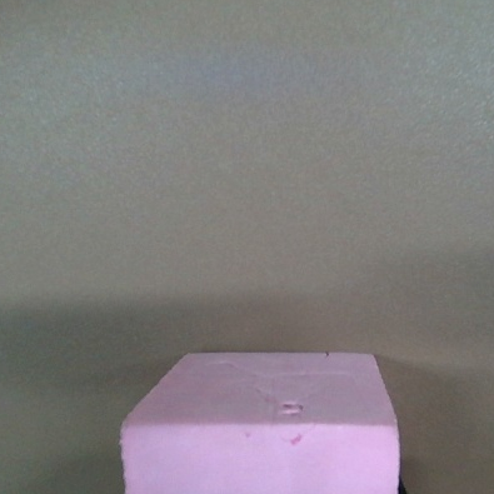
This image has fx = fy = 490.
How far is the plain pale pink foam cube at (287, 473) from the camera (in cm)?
11.1
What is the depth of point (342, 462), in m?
0.11
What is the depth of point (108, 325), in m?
0.17
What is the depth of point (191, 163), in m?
0.16
